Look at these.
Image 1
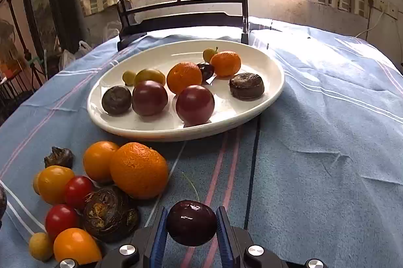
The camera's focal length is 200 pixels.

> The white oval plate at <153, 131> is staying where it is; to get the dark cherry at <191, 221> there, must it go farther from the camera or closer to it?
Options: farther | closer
farther
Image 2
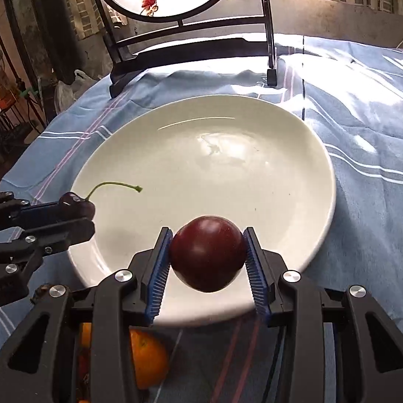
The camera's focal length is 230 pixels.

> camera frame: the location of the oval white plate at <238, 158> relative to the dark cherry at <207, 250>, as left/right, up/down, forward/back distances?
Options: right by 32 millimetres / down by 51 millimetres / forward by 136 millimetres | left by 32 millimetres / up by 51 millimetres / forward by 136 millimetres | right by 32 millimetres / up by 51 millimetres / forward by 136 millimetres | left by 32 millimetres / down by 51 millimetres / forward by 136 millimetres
right by 32 millimetres / up by 51 millimetres / forward by 136 millimetres
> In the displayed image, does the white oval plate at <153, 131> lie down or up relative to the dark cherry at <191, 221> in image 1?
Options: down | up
up
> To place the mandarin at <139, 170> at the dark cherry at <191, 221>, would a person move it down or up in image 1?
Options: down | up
down
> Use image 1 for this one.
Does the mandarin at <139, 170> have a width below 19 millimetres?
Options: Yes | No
No
